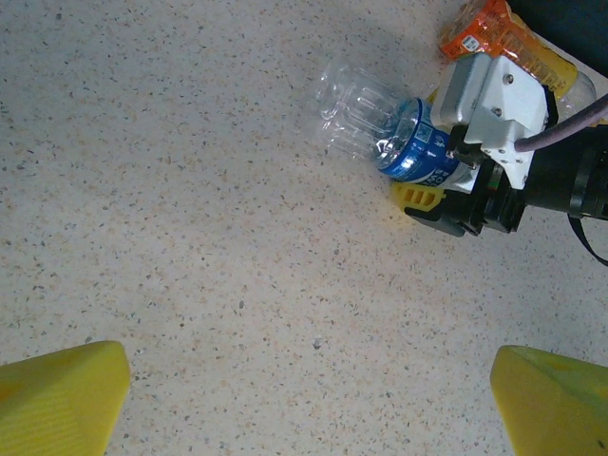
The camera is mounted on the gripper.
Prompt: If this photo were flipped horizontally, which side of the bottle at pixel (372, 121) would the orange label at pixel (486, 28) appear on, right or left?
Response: Left

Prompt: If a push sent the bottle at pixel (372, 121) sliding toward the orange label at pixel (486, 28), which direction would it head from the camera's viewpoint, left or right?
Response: Right

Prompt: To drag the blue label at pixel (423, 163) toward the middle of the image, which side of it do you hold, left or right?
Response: Left

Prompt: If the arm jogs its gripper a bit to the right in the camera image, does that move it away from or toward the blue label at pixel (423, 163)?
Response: Toward

